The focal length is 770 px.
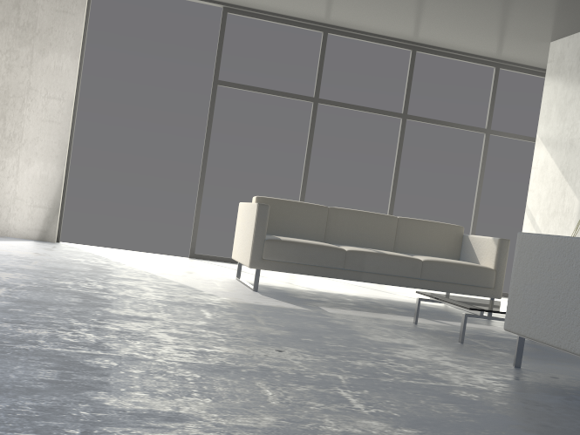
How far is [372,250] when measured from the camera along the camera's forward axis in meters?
5.40

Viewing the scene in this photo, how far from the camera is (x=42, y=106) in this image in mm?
7121

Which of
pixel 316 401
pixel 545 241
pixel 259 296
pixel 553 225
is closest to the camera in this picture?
pixel 316 401

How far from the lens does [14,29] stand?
7.05 m

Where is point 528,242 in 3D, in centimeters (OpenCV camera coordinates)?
(102, 11, 328)

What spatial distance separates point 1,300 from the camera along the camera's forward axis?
3279 mm

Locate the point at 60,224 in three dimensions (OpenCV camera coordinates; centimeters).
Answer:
(-215, 7, 729)

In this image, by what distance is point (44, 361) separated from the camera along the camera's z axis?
224 centimetres

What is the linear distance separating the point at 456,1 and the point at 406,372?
4.42 metres

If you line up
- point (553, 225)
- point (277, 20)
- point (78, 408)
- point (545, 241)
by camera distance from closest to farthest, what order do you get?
point (78, 408) → point (545, 241) → point (553, 225) → point (277, 20)

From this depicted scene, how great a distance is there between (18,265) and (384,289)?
3384 millimetres

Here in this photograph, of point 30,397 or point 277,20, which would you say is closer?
point 30,397

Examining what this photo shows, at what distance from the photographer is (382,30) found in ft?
25.3

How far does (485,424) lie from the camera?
2.18 metres

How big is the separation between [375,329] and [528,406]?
1.52 m

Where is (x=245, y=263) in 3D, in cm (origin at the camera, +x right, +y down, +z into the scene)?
(-30, 32, 531)

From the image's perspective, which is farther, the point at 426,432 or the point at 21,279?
the point at 21,279

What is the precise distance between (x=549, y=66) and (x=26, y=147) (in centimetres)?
487

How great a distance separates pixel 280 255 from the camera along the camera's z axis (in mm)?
5192

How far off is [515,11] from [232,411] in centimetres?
546

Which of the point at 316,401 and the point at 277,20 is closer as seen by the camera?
the point at 316,401

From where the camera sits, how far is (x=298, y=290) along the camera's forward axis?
18.7 ft

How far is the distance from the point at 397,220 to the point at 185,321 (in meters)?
2.95
